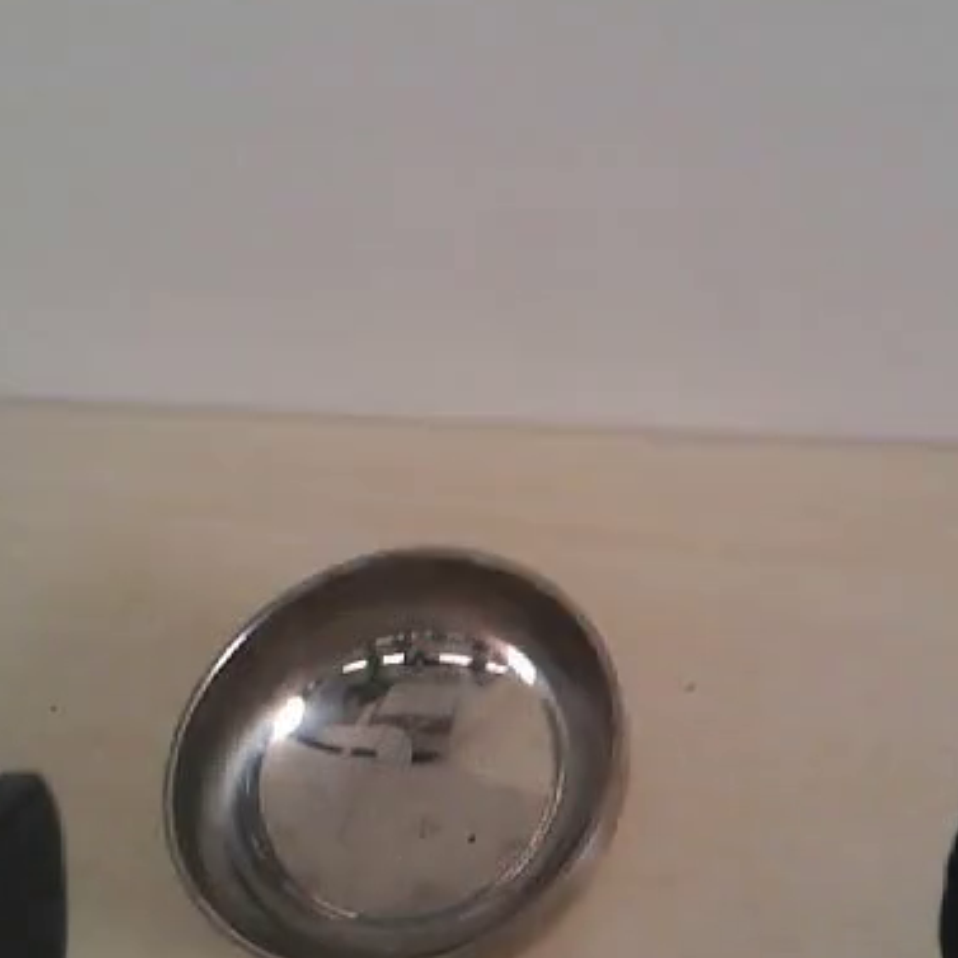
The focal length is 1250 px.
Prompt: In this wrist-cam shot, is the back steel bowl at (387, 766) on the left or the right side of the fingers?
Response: left

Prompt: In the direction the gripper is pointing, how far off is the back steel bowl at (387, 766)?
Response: approx. 0.276 meters

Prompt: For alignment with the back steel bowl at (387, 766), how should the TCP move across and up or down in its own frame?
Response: left by 0.040 meters / down by 0.158 meters

